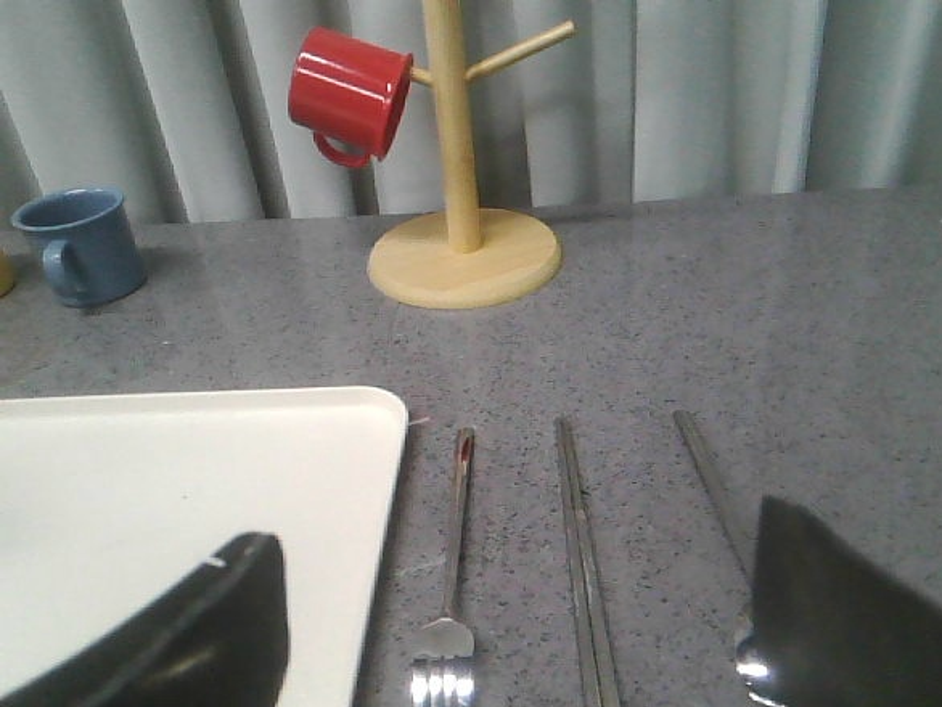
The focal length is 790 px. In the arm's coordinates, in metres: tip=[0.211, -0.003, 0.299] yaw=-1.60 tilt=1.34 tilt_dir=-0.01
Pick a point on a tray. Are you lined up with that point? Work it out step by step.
Tray: at (122, 489)
Where the gripper would land, going straight down: below the image
Error right in the image ~ -0.227 m
Error up in the image ~ 0.232 m
Image right, in the arm's axes = (cos(yaw), sin(yaw)) = (cos(-1.60), sin(-1.60)) = (-0.029, -1.000)
Image up, in the arm's axes = (-sin(yaw), cos(yaw)) = (1.000, -0.029)
Move = error right * image right + error up * image up = -0.227 * (-0.029, -1.000) + 0.232 * (1.000, -0.029) = (0.239, 0.220) m
New position = tip + move = (0.211, -0.003) + (0.239, 0.220) = (0.450, 0.217) m
Length of the move = sqrt(0.239**2 + 0.220**2) = 0.325 m
Lined up (within 0.02 m)? 0.325 >= 0.02, so no
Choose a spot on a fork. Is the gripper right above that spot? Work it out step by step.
Fork: at (444, 643)
Where the gripper would land, going straight down: below the image
Error right in the image ~ -0.052 m
Error up in the image ~ 0.133 m
Image right, in the arm's axes = (cos(yaw), sin(yaw)) = (cos(-1.60), sin(-1.60)) = (-0.029, -1.000)
Image up, in the arm's axes = (-sin(yaw), cos(yaw)) = (1.000, -0.029)
Move = error right * image right + error up * image up = -0.052 * (-0.029, -1.000) + 0.133 * (1.000, -0.029) = (0.135, 0.048) m
New position = tip + move = (0.211, -0.003) + (0.135, 0.048) = (0.346, 0.045) m
Length of the move = sqrt(0.135**2 + 0.048**2) = 0.143 m
Lined up (within 0.02 m)? 0.143 >= 0.02, so no
